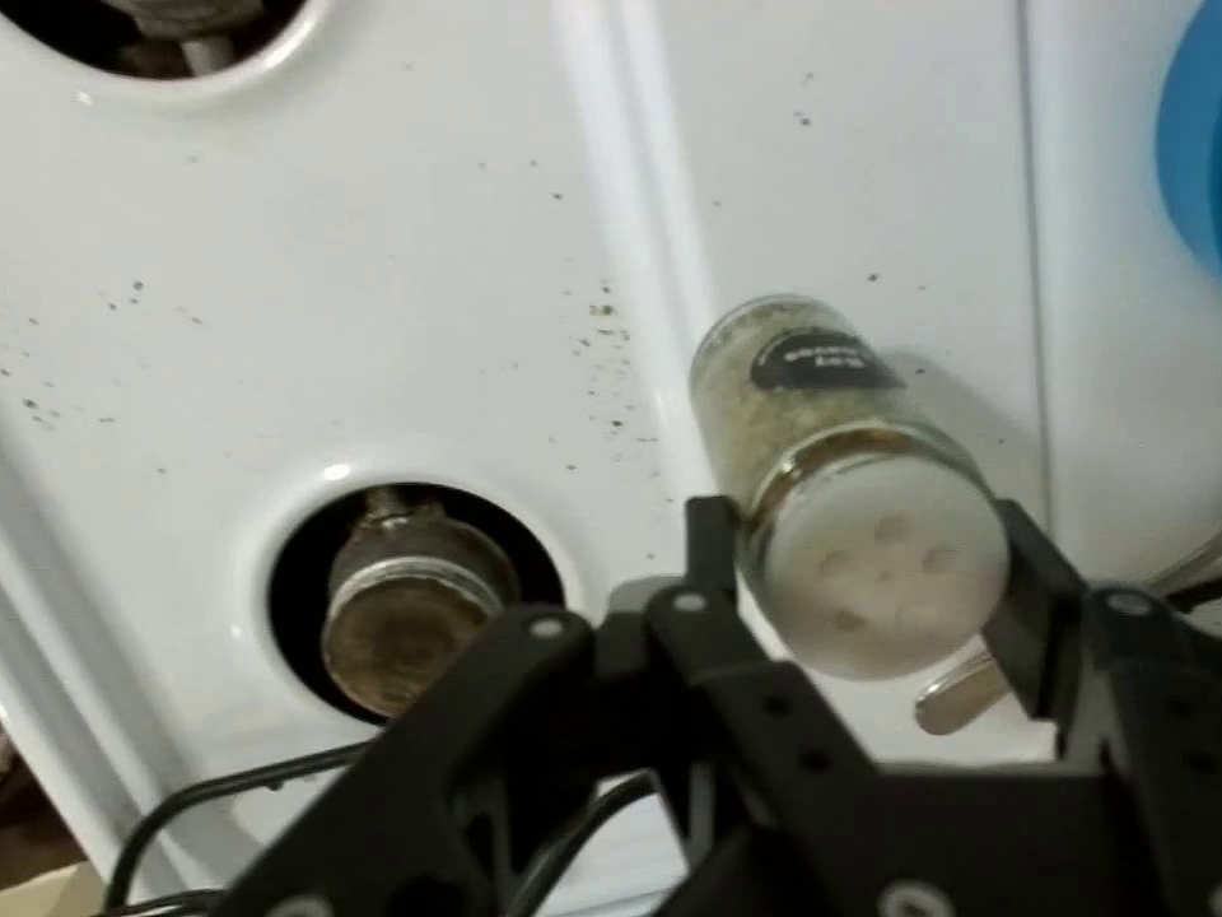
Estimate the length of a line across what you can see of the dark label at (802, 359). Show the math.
Real span ≈ 2.5 cm
Opposite edges: (755, 359), (878, 359)
Span in pixels = 878 - 755 = 123 px
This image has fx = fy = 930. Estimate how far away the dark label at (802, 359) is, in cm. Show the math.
Depth = focal length × real span / span in pixels = 930 × 2.5 / 123 = 18.9 cm
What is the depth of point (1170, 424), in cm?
29.0
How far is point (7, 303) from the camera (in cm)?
27.4
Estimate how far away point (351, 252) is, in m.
0.28
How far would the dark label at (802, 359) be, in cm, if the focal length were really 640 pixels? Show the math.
Depth = focal length × real span / span in pixels = 640 × 2.5 / 123 = 13.0 cm
